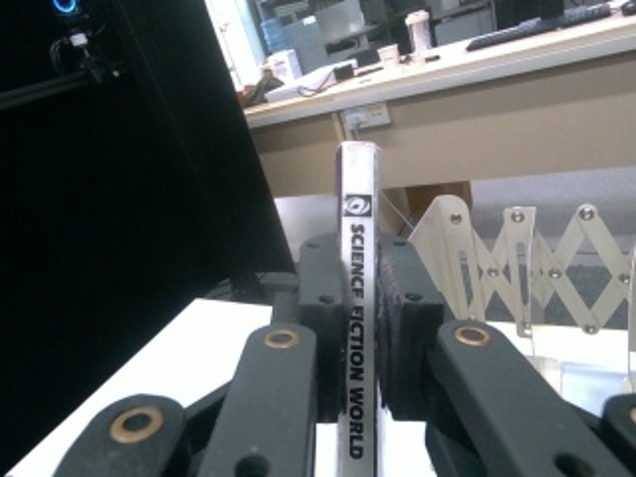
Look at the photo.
Input: Report the depth value at the spot at (x=32, y=70).
A) 0.68 m
B) 2.16 m
C) 3.86 m
D) 1.21 m
Output: D
Input: What's the depth of the spot at (x=211, y=38) in this frame?
A) 1.33 m
B) 0.91 m
Output: A
Input: Depth of the spot at (x=360, y=267) from the viewer?
A) 0.09 m
B) 0.18 m
Output: A
Input: What distance separates the spot at (x=360, y=267) from the spot at (x=229, y=287)?
A) 1.28 m
B) 1.82 m
Output: B
Input: The spot at (x=513, y=239) is how far from the camera?
A) 0.21 m
B) 0.35 m
Output: B
Input: What's the distance from my viewpoint to the spot at (x=235, y=199)?
A) 0.52 m
B) 1.63 m
C) 0.29 m
D) 0.92 m
Output: B
Input: In terms of distance to the camera, which is greater: the spot at (x=225, y=368) or the spot at (x=229, y=287)?
A) the spot at (x=225, y=368)
B) the spot at (x=229, y=287)
Output: B
